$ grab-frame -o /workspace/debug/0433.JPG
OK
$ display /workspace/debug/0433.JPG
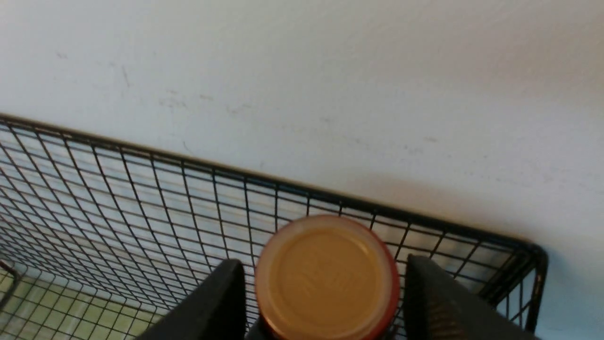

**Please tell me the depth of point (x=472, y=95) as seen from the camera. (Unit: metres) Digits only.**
0.127

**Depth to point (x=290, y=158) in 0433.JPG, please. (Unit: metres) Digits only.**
0.172

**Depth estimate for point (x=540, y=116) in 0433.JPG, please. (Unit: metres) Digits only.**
0.126

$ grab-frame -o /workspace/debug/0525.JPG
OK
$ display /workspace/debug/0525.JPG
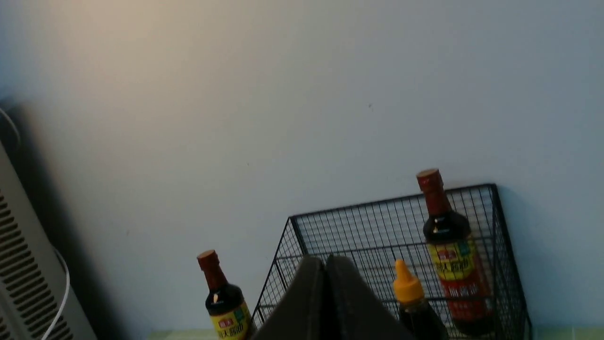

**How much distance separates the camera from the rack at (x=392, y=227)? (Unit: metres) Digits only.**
0.667

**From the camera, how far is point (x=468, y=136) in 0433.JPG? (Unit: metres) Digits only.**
0.138

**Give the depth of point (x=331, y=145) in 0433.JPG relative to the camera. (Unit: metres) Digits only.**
0.159

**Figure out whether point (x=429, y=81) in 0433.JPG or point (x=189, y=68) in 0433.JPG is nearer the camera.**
point (x=429, y=81) in 0433.JPG

